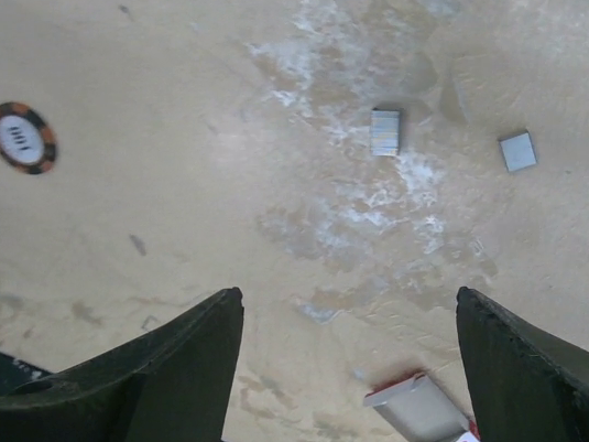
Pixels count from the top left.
distance camera the surface at x=567, y=51
[1] 4.3 inches [2] 1.5 inches [3] 7.1 inches [4] 2.6 inches
-> 3
What's the range from the camera to the surface at x=120, y=295?
[1] 12.3 inches [2] 17.8 inches [3] 25.7 inches
-> 1
In this picture, how far from the camera is the surface at x=217, y=319?
[1] 19.7 inches [2] 7.8 inches [3] 12.4 inches [4] 4.9 inches
-> 4
Which has more distance from the camera: the surface at x=349, y=175 or the surface at x=524, y=155?
[1] the surface at x=349, y=175 [2] the surface at x=524, y=155
-> 1
In terms of distance from the camera, does the surface at x=370, y=144 exceed the surface at x=115, y=282?
[1] No [2] Yes
-> 1
